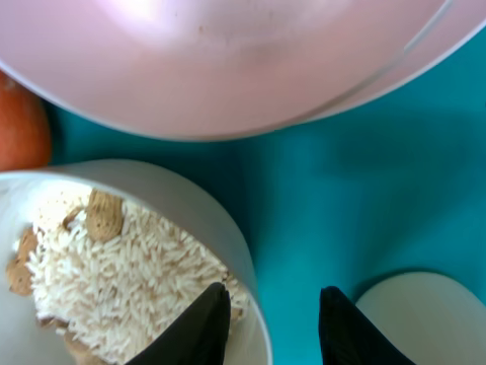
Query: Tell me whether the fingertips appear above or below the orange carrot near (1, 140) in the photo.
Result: below
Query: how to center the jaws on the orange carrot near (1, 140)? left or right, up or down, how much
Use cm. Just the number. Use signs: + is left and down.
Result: 8.4, -4.0
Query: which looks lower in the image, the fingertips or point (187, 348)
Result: point (187, 348)
